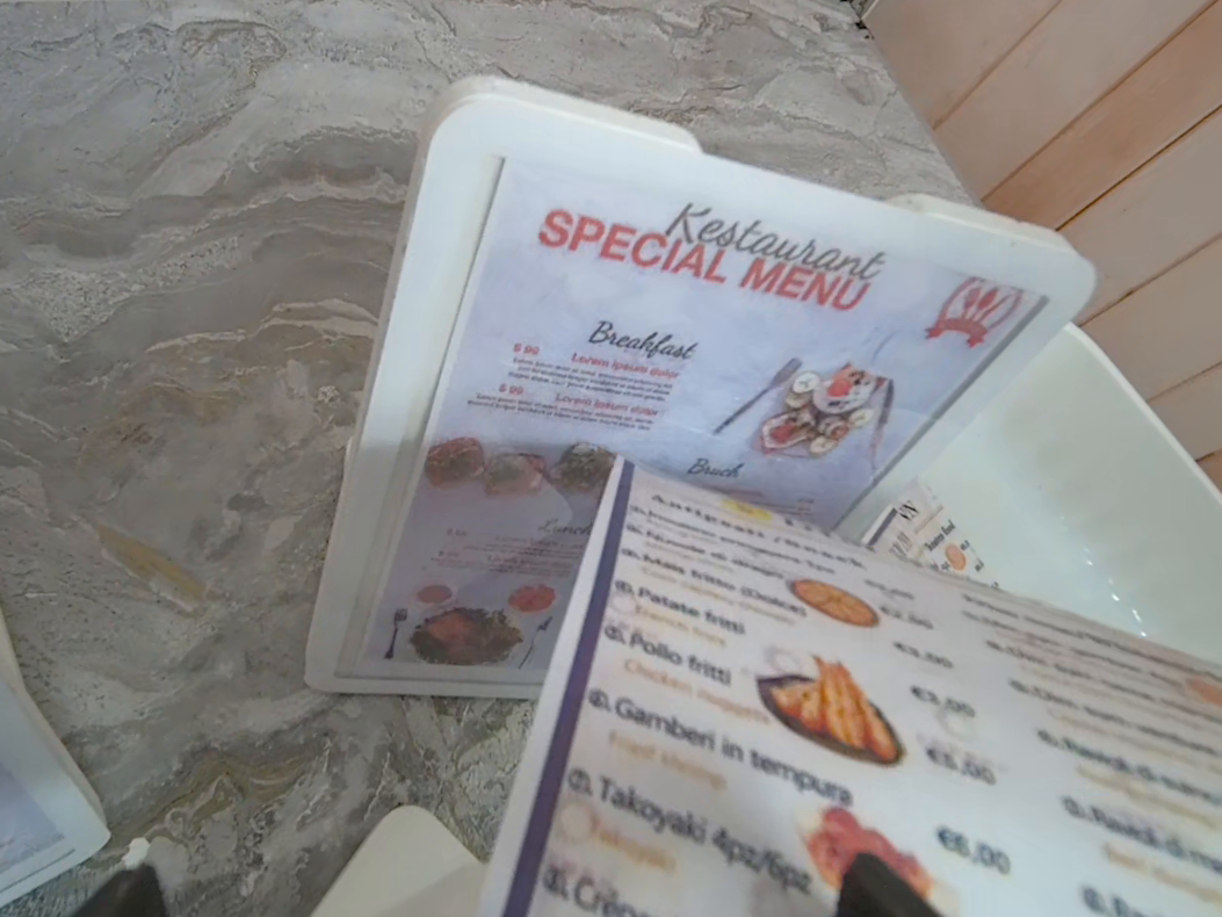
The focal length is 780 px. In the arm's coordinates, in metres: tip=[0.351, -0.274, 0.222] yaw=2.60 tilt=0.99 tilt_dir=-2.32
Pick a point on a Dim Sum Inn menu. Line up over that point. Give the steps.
Dim Sum Inn menu: pixel (970, 763)
Going straight down, the gripper lands at: (498, 891)
Gap right in the image ≈ 0.085 m
Gap up in the image ≈ 0.017 m
Image right, in the arm's axes = (cos(yaw), sin(yaw)) = (cos(2.60), sin(2.60)) = (-0.857, 0.516)
Image up, in the arm's axes = (-sin(yaw), cos(yaw)) = (-0.516, -0.857)
Move = gap right · image right + gap up · image up = 0.085 · (-0.857, 0.516) + 0.017 · (-0.516, -0.857) = (-0.082, 0.029) m
New position = tip + move = (0.351, -0.274) + (-0.082, 0.029) = (0.269, -0.245) m
Length of the move = √((-0.082)² + 0.029²) = 0.087 m
Lined up before moving (within 0.02 m)? 0.087 ≥ 0.02, so no
